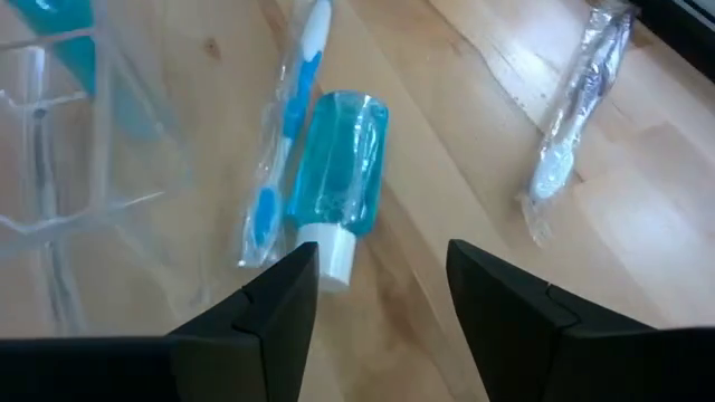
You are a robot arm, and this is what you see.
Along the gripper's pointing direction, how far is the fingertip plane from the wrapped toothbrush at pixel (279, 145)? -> Around 7.3 cm
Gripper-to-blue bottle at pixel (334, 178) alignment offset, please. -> 1.9 cm left / 1.2 cm up
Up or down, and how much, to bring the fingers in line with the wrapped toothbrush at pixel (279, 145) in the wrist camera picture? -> 1.9 cm up
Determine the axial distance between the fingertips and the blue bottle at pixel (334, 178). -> Around 4.5 cm
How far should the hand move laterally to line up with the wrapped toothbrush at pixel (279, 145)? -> 4.6 cm left
